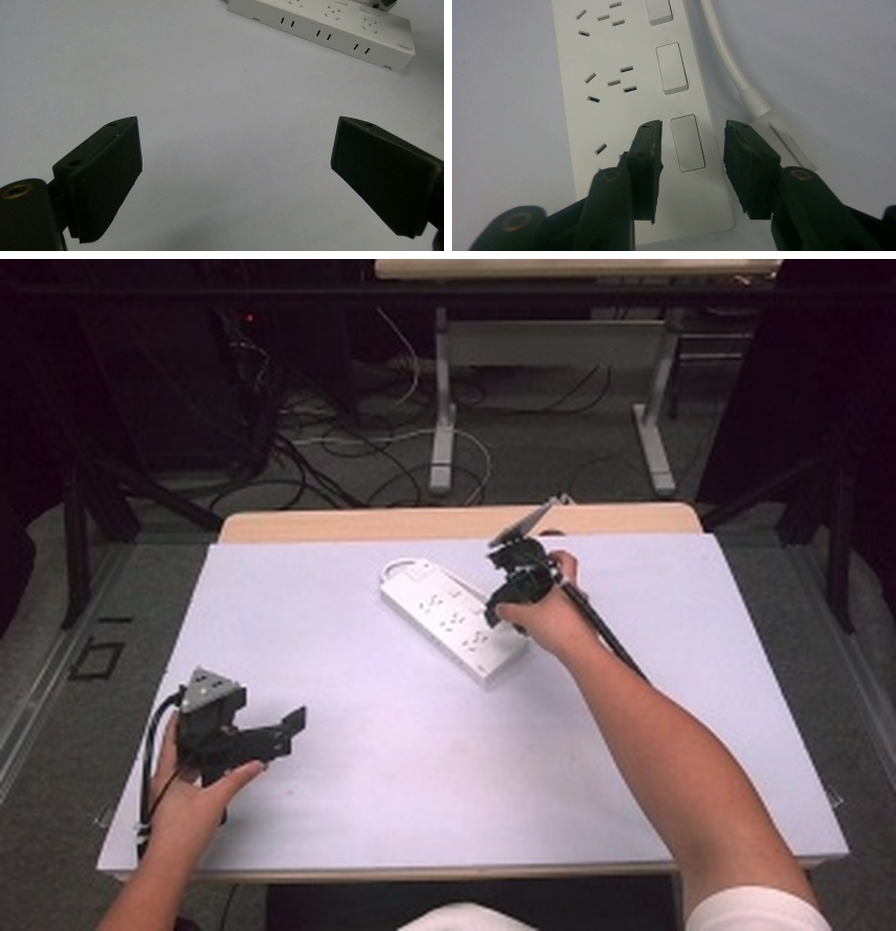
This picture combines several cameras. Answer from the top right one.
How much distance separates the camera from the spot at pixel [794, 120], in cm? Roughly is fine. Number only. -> 14
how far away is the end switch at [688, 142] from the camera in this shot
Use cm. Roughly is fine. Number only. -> 12
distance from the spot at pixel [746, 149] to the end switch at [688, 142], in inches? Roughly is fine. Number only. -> 2
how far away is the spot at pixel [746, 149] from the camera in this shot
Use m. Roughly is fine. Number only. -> 0.08
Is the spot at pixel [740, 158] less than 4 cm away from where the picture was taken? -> No
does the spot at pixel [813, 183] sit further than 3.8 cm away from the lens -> Yes
